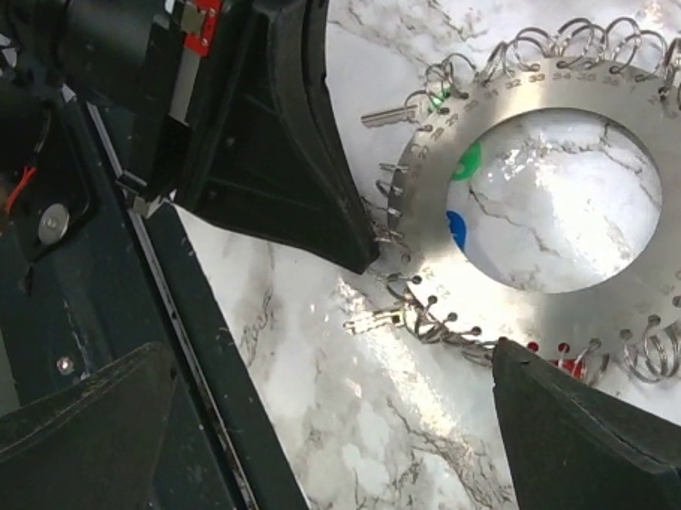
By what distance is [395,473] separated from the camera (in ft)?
0.847

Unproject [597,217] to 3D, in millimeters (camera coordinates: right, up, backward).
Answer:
(109, 16, -247)

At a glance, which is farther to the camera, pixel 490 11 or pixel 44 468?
pixel 490 11

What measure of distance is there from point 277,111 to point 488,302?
0.118 metres

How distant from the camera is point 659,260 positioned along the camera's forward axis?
0.228m

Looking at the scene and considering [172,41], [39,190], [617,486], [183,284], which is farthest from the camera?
[39,190]

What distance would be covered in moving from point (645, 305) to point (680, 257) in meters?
0.023

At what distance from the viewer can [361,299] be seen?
0.290 metres

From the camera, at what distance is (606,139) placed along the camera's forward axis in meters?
0.255

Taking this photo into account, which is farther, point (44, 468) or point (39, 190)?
point (39, 190)

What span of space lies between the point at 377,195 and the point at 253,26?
13.3 centimetres

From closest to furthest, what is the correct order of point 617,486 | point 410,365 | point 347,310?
point 617,486, point 410,365, point 347,310

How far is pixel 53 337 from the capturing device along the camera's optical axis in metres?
0.385

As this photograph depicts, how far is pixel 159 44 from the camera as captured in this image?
18.5 centimetres

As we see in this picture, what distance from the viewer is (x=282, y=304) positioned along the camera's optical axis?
31.2 cm

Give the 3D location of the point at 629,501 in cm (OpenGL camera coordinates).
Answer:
(3.7, -3.2, -7.3)

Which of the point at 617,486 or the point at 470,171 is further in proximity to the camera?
the point at 470,171

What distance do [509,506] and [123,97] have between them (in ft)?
0.713

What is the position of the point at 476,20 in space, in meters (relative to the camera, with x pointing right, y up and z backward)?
(0.070, 0.120, -0.302)

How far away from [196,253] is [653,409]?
0.819 ft

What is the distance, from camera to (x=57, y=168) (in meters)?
0.423

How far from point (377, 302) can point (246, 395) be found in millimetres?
89

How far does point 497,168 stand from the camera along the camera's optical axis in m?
0.275
